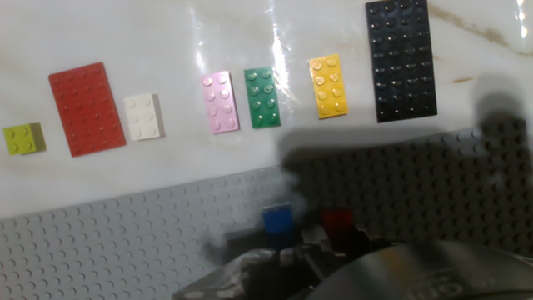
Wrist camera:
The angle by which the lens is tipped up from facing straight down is 7°.
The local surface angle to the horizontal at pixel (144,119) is 4°.
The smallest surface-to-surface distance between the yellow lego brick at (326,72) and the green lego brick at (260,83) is 0.02 meters.
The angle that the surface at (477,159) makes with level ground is 3°.
